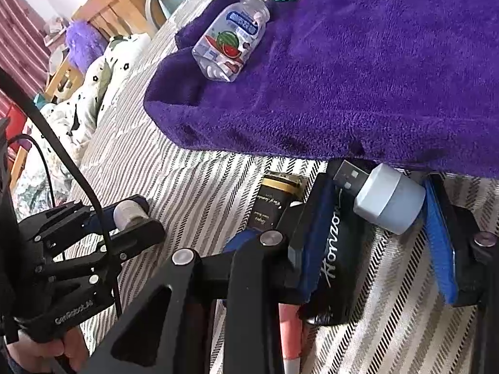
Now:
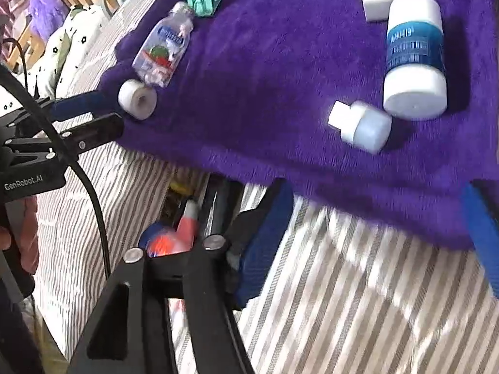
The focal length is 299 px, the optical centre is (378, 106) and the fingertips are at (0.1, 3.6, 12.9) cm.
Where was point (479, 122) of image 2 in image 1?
out of view
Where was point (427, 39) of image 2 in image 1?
out of view
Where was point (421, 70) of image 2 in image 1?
out of view
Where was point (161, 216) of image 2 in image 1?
[249, 225]
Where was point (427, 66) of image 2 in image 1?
out of view
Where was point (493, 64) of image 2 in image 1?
out of view
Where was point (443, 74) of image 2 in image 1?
out of view
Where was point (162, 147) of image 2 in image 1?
[248, 131]
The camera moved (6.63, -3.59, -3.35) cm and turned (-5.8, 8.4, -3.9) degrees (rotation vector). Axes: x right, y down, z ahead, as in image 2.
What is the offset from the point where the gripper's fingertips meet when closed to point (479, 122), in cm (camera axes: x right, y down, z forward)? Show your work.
In image 1: out of view, so can't triangulate
Estimated depth ≈ 14.9 cm
Right of the camera ≈ 5.2 cm
Down from the camera ≈ 0.9 cm
From the fingertips = (right, down, depth) − fingertips = (5.2, 0.9, 14.9) − (0.1, 3.6, 12.9) = (5.1, -2.7, 2.0) cm
Would the fingertips close on that exact spot? no
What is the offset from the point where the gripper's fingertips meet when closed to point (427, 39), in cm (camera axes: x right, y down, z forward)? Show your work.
In image 1: out of view, so can't triangulate
Estimated depth ≈ 16.7 cm
Right of the camera = (x − centre x) × depth ÷ focal length = (427 − 378) × 16.7 ÷ 299 = 2.7 cm
Down from the camera = (y − centre y) × depth ÷ focal length = (39 − 106) × 16.7 ÷ 299 = -3.7 cm
From the fingertips = (right, down, depth) − fingertips = (2.7, -3.7, 16.7) − (0.1, 3.6, 12.9) = (2.6, -7.3, 3.8) cm
Would the fingertips close on that exact spot? no
